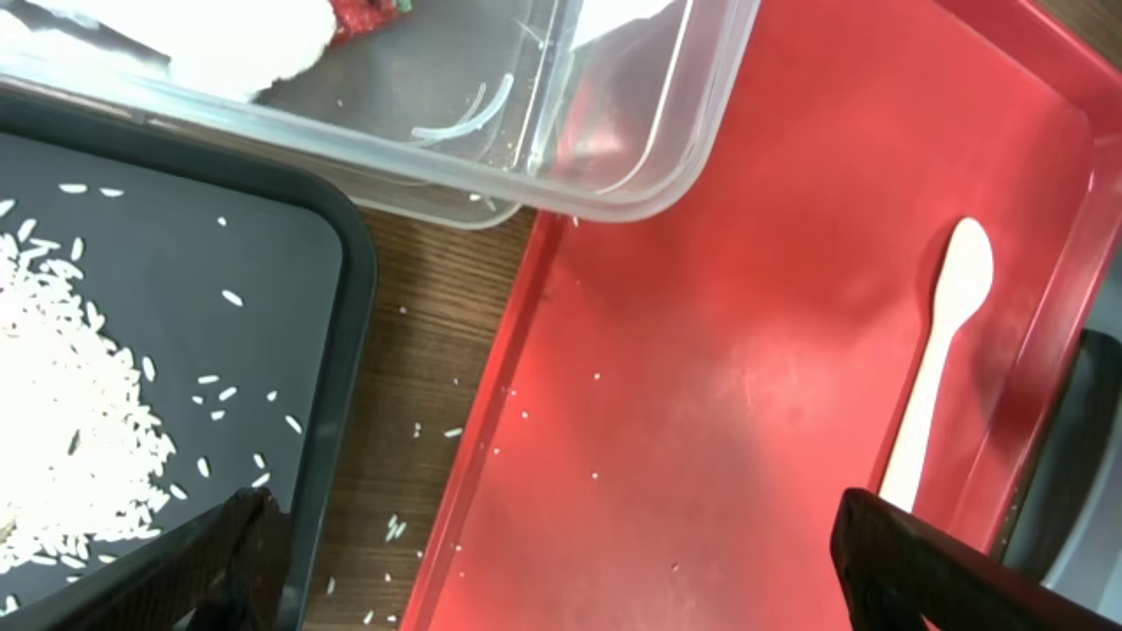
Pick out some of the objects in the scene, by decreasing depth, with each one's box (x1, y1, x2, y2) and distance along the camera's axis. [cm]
white plastic spoon: [880, 217, 994, 512], 27.5 cm
red tray: [403, 0, 1122, 631], 23.8 cm
clear plastic container: [0, 0, 759, 228], 18.6 cm
black tray: [0, 91, 375, 629], 17.7 cm
white rice pile: [0, 224, 175, 573], 16.9 cm

